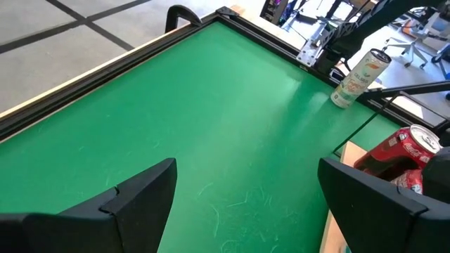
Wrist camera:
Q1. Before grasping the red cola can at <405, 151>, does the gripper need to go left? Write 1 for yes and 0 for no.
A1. 0

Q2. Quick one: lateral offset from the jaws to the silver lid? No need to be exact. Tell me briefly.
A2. Should be 28 cm right.

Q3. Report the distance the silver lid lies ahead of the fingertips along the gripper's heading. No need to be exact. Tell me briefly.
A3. Close to 21 cm.

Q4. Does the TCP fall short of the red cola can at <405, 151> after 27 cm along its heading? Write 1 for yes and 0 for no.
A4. 0

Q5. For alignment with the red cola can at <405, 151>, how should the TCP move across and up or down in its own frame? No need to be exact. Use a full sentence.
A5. It's 25 cm right and 9 cm down in the gripper's frame.

